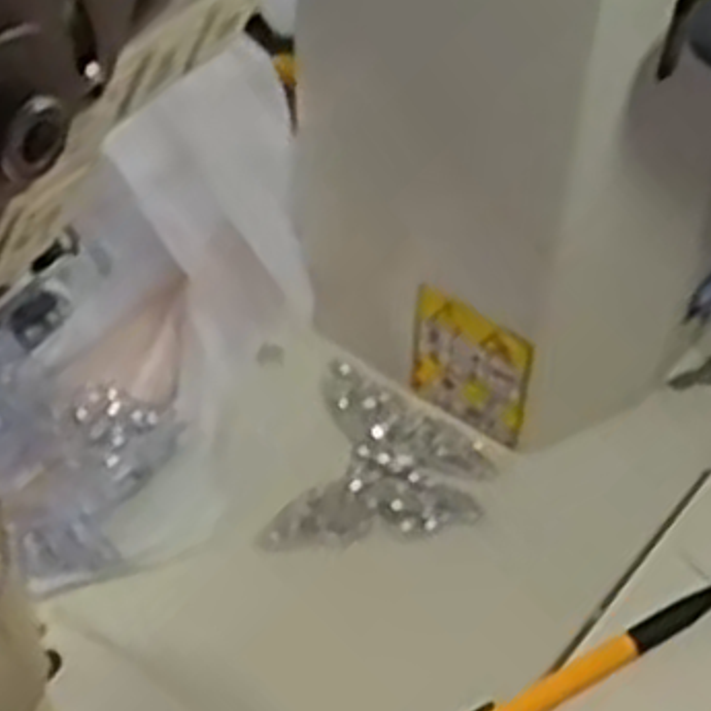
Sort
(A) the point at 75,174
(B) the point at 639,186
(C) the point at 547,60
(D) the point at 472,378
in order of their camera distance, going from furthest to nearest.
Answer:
(D) the point at 472,378 → (B) the point at 639,186 → (C) the point at 547,60 → (A) the point at 75,174

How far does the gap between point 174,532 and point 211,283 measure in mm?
104

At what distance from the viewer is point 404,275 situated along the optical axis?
21.64 inches

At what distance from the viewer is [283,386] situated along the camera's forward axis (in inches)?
22.81

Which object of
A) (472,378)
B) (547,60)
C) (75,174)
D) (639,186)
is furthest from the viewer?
(472,378)

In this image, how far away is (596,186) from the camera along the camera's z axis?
48.3 cm

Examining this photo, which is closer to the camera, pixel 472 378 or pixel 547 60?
pixel 547 60

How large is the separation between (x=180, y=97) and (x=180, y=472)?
0.138m

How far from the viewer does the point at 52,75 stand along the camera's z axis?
0.220 metres

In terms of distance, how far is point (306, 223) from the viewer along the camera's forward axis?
0.566 meters

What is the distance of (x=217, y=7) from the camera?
0.279 meters

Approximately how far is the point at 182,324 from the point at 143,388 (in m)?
0.029

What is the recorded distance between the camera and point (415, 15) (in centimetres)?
46.1

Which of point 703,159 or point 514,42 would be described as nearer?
point 514,42

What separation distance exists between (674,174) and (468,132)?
3.01 inches

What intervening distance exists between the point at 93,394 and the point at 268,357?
0.066 m

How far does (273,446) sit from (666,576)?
150 mm

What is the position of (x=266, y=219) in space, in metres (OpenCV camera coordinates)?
(-0.030, -0.046, 0.527)

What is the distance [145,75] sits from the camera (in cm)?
27.4

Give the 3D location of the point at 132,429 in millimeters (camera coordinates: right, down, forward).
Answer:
(-82, 28, 571)

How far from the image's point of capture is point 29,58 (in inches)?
8.54

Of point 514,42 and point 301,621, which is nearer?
point 514,42

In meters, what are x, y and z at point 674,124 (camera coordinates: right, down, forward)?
(0.101, -0.073, 0.481)
